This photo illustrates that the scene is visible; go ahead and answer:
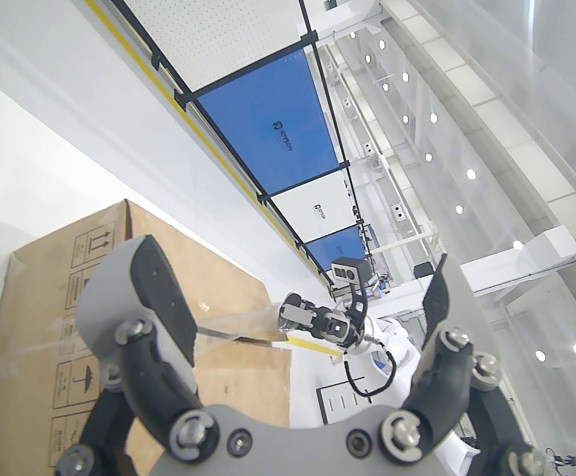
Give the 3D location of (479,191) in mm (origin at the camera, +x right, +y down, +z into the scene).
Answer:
(3862, -938, 5514)

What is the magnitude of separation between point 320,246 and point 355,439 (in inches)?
187.30

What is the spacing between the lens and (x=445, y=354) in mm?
73

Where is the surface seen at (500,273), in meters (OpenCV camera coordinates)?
(3.299, 0.548, 4.193)

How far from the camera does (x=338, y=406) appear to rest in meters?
2.88

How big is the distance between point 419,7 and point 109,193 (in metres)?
7.36

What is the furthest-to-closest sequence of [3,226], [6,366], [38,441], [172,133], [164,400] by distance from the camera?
[172,133], [3,226], [6,366], [38,441], [164,400]

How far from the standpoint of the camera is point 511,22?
3.66 metres

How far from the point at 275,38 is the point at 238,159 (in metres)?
1.18

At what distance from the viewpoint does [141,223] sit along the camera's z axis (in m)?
0.28

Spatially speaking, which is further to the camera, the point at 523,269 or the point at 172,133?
the point at 523,269

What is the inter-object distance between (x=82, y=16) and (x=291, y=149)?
6.141ft

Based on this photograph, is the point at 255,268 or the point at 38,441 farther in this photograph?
the point at 255,268

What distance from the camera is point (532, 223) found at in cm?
454.8

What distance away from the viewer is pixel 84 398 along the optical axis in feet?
0.65

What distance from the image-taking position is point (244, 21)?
6.279 ft

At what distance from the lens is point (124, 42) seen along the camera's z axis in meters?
1.83

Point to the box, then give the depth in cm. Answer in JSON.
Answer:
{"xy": [32, 316], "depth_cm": 25.1}
